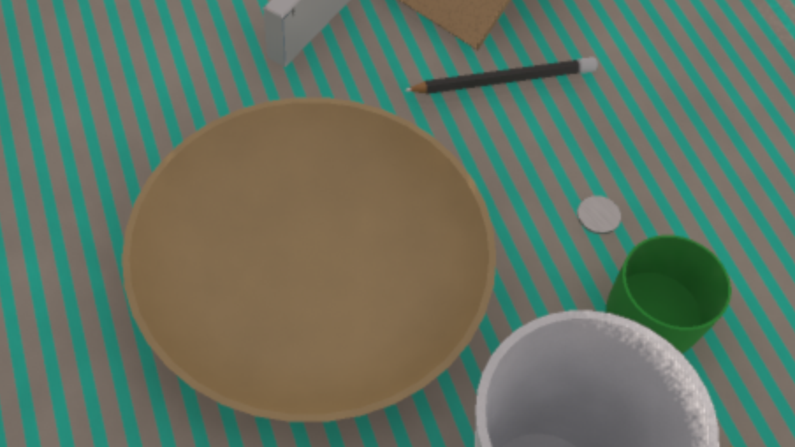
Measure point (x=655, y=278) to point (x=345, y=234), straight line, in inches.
~5.5 in
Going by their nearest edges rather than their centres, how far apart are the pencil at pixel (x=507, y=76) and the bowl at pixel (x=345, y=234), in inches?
~1.7 in
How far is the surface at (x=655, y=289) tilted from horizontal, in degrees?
~0 deg
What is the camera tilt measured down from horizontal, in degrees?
~58 deg
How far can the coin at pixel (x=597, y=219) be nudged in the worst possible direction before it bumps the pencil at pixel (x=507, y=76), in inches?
~2.8 in
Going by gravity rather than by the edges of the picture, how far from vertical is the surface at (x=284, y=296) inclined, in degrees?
~90 deg
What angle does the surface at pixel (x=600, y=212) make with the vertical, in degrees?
~90 deg
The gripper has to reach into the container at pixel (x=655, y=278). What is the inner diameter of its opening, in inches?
~1.6 in
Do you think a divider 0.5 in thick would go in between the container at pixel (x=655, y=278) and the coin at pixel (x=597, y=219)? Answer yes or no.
yes
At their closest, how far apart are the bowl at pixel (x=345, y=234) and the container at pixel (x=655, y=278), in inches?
~2.0 in
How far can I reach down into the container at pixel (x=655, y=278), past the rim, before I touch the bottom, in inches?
~1.1 in
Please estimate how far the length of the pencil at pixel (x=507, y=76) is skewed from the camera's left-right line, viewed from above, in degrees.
~12 deg
